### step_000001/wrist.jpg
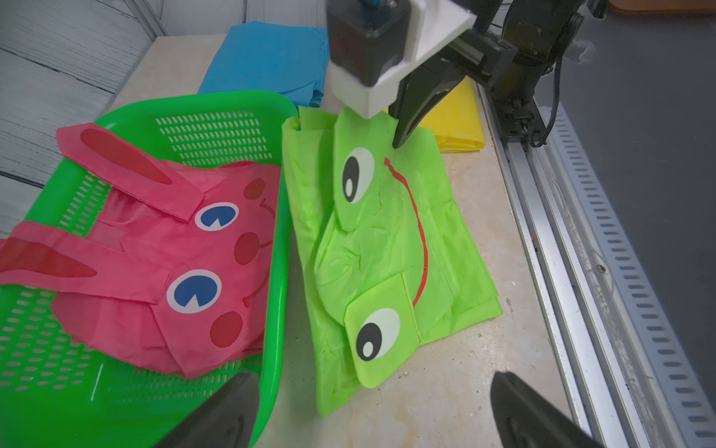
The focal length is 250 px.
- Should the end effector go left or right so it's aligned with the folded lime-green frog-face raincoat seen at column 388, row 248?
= right
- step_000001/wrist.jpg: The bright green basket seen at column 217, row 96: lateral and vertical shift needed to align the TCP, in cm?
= left: 19, up: 9
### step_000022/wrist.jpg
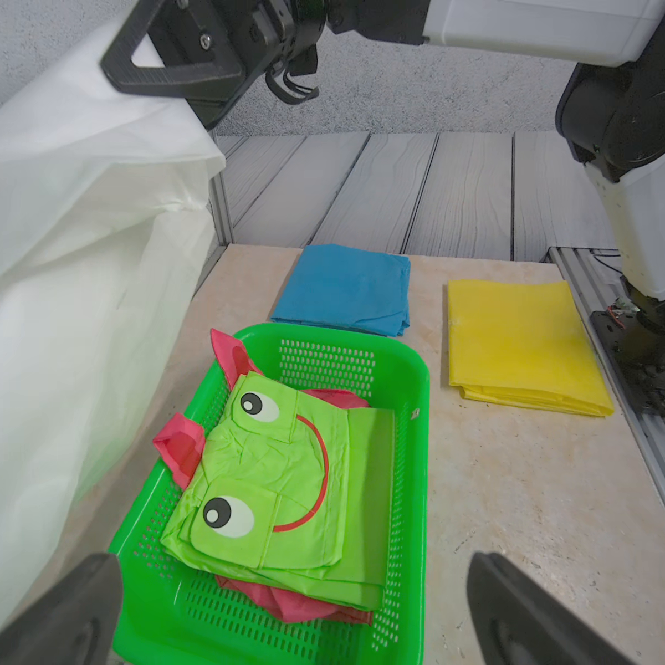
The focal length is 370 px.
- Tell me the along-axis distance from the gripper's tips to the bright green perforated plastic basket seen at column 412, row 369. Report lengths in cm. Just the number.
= 32
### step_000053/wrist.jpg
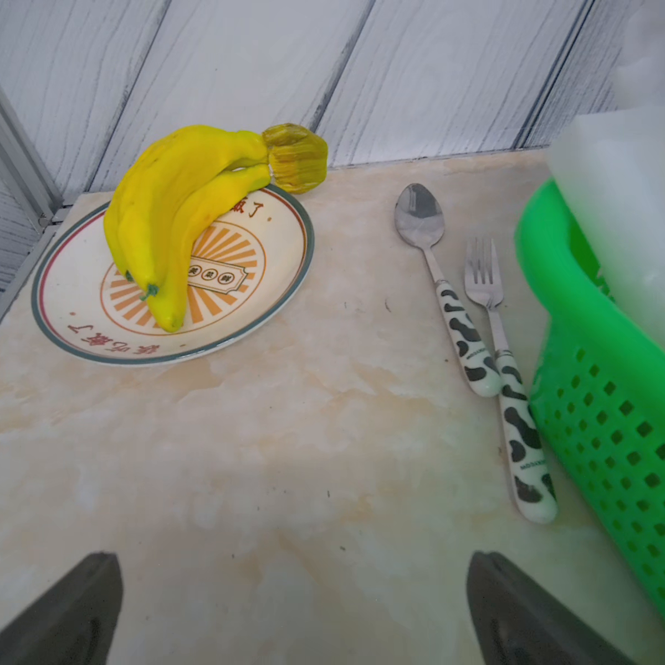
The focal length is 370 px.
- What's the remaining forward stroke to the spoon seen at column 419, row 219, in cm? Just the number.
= 22
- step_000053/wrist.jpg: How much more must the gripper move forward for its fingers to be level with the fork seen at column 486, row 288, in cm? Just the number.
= 17
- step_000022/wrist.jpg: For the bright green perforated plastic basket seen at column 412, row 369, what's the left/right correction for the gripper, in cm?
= right: 15
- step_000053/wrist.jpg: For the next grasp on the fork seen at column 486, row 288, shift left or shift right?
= right
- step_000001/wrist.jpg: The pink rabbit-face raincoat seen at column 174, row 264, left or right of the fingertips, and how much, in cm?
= left: 22
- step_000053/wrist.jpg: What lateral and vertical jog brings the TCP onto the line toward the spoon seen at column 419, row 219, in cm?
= right: 10, up: 5
